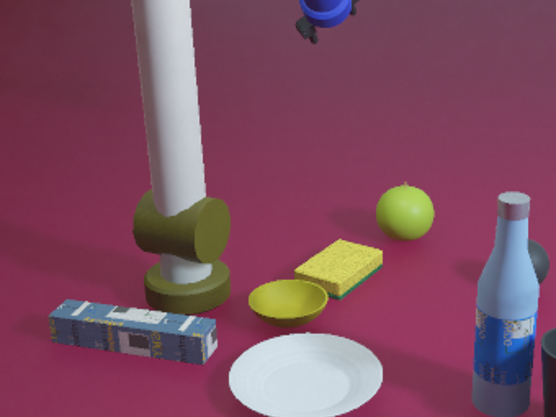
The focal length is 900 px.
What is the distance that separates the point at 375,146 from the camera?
5.547 feet

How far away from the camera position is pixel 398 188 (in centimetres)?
128.6

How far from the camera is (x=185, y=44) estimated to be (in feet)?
3.372

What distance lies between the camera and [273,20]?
2.821m

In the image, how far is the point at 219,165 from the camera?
1.624 meters

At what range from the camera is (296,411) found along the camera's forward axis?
36.52 inches

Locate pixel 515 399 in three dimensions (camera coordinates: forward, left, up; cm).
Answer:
(89.8, -24.1, -19.4)

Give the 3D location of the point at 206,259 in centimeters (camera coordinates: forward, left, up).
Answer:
(111.5, 8.7, -6.2)

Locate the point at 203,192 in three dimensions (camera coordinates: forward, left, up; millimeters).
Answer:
(1110, 91, 20)

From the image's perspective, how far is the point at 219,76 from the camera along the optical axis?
2.211 m

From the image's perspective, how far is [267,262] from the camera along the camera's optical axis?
1.258 m

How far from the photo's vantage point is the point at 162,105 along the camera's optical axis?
1.043m
